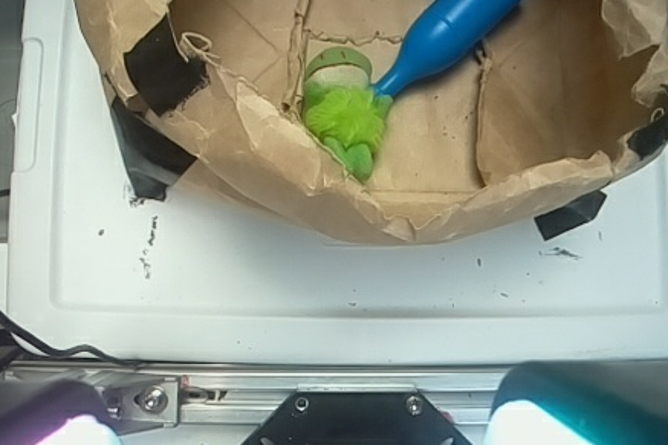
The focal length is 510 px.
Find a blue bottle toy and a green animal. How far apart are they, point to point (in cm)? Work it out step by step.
Blue bottle toy: pixel (456, 16), depth ≈ 26.8 cm
Green animal: pixel (344, 103), depth ≈ 26.5 cm
Difference in the image plane ≈ 7.8 cm
Depth difference = 26.8 - 26.5 = 0.3 cm
Distance = sqrt(difference in the image plane^2 + depth difference^2) = sqrt(7.8^2 + 0.3^2) = 7.8 cm
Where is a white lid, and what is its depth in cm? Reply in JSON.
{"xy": [356, 286], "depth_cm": 28.9}
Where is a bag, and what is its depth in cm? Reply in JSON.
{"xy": [278, 175], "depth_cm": 17.5}
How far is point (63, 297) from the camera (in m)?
0.295
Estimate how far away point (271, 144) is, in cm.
17.4
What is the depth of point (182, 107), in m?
0.185
